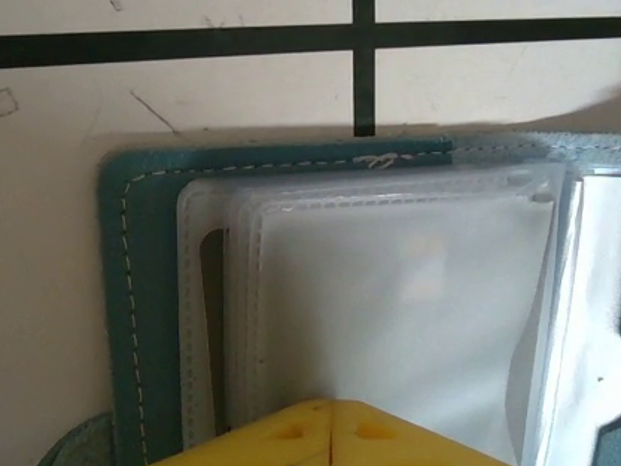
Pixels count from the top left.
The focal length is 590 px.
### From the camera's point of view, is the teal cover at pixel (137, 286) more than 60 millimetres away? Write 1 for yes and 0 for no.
1

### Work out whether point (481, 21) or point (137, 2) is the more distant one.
point (481, 21)

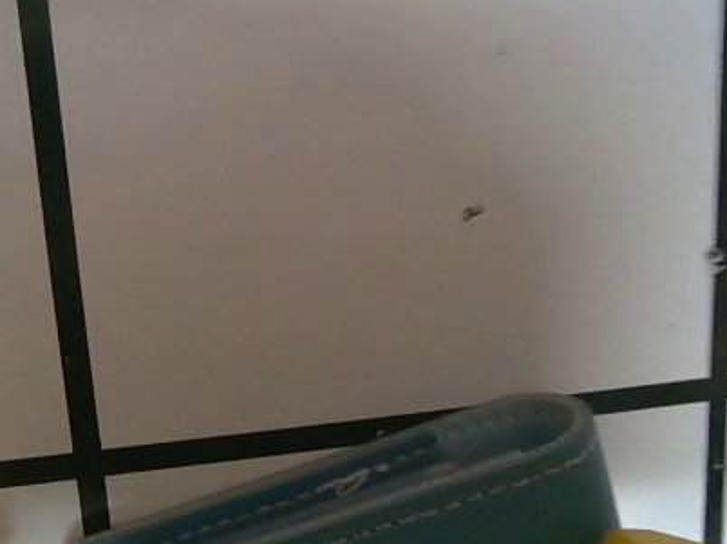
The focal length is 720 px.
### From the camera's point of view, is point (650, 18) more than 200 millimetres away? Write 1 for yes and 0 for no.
0

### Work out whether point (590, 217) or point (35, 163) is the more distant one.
point (590, 217)

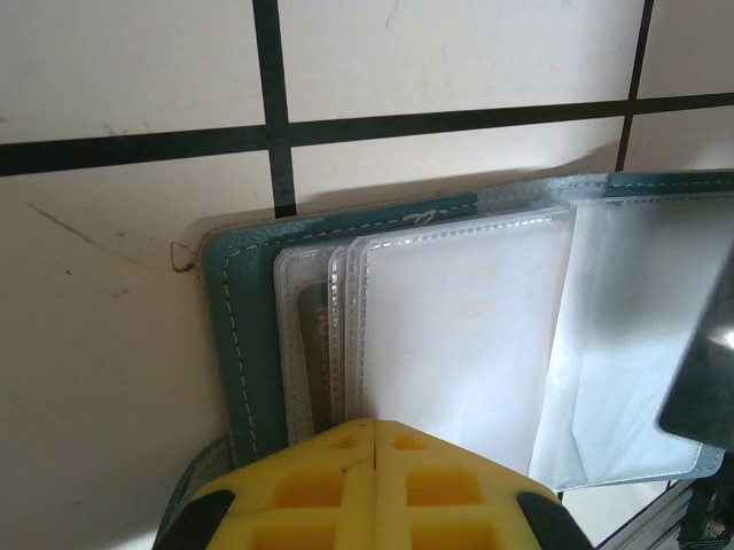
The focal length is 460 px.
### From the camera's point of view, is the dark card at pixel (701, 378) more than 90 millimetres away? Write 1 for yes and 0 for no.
1

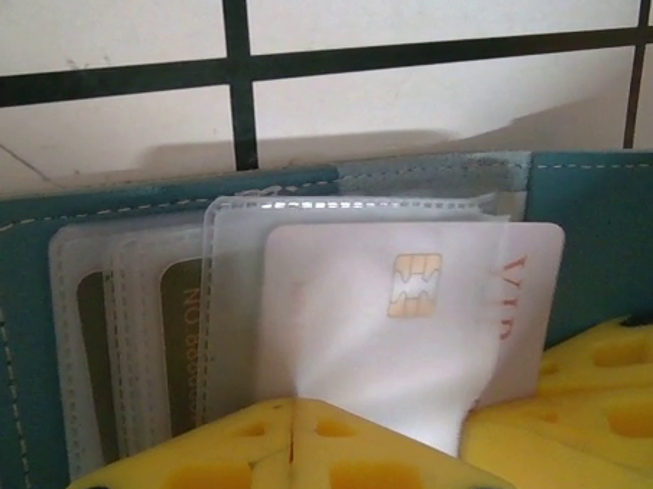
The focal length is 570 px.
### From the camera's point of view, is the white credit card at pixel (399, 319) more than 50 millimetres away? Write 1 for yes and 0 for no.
1

